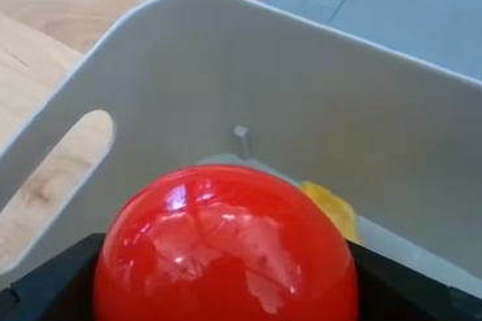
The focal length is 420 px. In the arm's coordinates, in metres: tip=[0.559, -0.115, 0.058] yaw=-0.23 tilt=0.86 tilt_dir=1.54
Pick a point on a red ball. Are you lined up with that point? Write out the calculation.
Red ball: pixel (224, 286)
Going straight down, the gripper lands at: (219, 257)
Offset right in the image: about 0.005 m
Offset up in the image: about -0.017 m
Image right, in the arm's axes = (cos(yaw), sin(yaw)) = (cos(-0.23), sin(-0.23)) = (0.974, -0.228)
Image up, in the arm's axes = (-sin(yaw), cos(yaw)) = (0.228, 0.974)
Move = offset right * image right + offset up * image up = 0.005 * (0.974, -0.228) + (-0.017) * (0.228, 0.974) = (0.001, -0.018) m
Goal = tip + move = (0.559, -0.115) + (0.001, -0.018) = (0.560, -0.133) m
Length of the move = sqrt(0.001^2 + (-0.018)^2) = 0.018 m
Lined up (within 0.02 m)? 0.018 < 0.02, so yes
